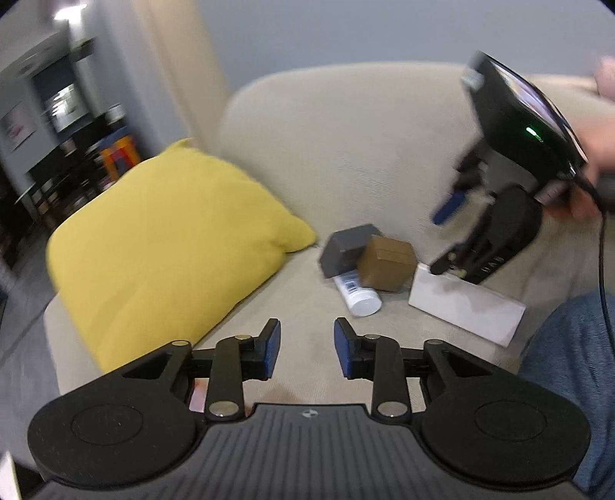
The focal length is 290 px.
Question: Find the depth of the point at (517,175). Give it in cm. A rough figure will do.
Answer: 18

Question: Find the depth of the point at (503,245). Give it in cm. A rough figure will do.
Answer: 19

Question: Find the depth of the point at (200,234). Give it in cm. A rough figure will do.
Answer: 44

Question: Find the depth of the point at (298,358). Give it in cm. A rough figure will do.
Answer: 37

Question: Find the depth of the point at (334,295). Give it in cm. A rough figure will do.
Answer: 44

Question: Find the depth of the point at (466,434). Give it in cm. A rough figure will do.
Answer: 5

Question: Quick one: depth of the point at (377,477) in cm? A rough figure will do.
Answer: 4

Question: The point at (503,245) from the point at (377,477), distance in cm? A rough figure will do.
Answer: 21

